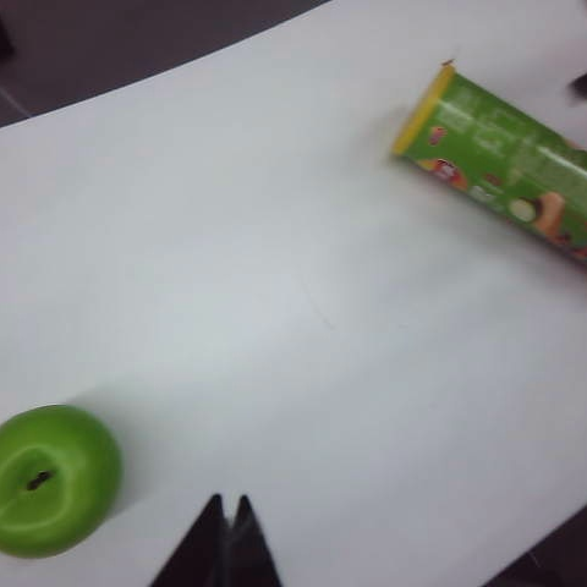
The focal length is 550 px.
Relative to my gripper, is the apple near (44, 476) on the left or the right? left
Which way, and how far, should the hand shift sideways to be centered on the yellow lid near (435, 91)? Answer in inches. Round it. right 4 in
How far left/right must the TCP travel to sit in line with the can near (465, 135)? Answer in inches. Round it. right 5 in
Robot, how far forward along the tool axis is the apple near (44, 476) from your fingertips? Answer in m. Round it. 0.14 m
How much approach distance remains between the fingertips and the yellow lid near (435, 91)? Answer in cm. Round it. 34 cm
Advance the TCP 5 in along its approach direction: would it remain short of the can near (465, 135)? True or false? true
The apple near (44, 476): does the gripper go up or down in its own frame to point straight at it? down
